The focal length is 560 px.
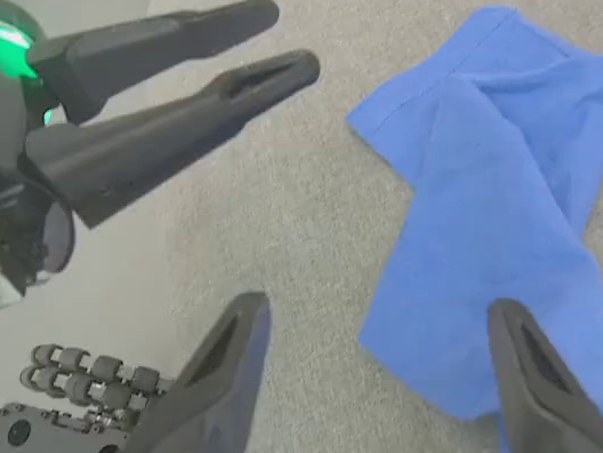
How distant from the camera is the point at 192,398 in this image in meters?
0.082

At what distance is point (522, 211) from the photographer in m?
0.215

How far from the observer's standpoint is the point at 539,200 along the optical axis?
21.3 cm

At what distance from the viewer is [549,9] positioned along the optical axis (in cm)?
27.1

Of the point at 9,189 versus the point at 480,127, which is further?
the point at 480,127

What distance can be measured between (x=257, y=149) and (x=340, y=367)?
130 mm

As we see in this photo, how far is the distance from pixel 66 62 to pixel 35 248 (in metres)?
0.063

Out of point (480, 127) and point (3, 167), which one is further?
point (480, 127)

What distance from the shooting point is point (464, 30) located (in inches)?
11.09

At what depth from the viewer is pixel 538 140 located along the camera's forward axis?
9.31 inches

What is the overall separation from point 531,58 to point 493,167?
68mm

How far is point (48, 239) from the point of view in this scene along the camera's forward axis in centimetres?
17.2

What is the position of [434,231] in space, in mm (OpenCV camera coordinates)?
(56, 2, 233)

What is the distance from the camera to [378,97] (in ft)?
0.927

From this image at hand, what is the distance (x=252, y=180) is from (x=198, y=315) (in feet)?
0.244

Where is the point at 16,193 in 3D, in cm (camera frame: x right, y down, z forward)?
(-7.9, -0.9, 16.3)

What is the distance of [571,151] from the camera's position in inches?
8.97

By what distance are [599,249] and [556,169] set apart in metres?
0.040

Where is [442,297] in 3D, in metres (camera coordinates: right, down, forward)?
(0.056, 0.029, 0.219)

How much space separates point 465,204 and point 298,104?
11.7cm

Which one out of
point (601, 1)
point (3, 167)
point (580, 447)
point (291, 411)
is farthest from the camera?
point (601, 1)

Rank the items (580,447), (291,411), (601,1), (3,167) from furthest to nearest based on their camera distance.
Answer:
(601,1)
(291,411)
(3,167)
(580,447)

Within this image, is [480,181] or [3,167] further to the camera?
[480,181]
